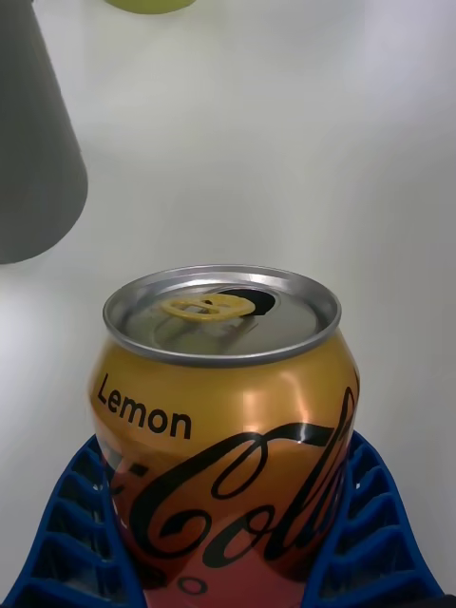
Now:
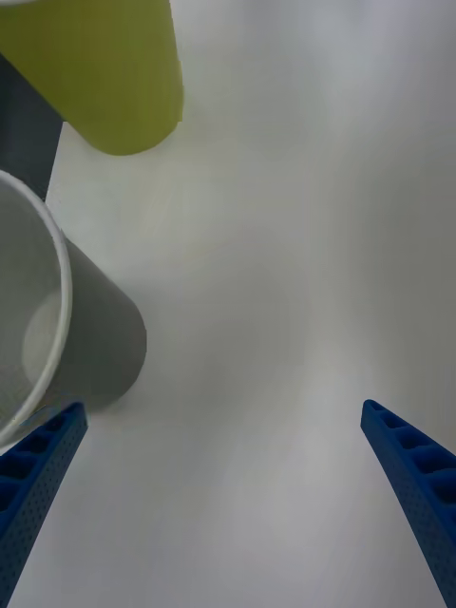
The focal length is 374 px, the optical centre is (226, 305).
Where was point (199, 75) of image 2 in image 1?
out of view
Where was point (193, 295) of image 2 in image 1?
[151, 176]
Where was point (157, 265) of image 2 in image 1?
[120, 133]
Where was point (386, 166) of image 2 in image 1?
[397, 113]
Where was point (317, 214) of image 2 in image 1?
[314, 135]
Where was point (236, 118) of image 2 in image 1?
[255, 18]
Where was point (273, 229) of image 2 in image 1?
[262, 136]
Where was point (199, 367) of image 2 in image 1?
[134, 253]
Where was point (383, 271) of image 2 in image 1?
[368, 211]
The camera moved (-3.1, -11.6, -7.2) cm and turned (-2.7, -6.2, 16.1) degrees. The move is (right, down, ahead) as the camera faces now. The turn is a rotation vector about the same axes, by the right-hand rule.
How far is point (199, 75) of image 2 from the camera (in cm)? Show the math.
In image 1: out of view, so can't triangulate
Depth by eye ≈ 51.8 cm
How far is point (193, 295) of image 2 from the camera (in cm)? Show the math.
In image 1: (151, 176)
Lens distortion: small
Without the rotation = (151, 176) rotated by (2.7, 6.2, -16.1) degrees = (156, 179)
Shift in y = 179 − 295 = -116 px
Pixels from centre = 179 − 305 = -126 px
Depth = (focal length × move down − pixels from centre × move ahead) ÷ shift = (374 × (-11.6) − (-126) × (-7.2)) ÷ (-116) = (-4338.4 − 907.2) ÷ (-116) = -5245.6 ÷ (-116) = 45.2 cm
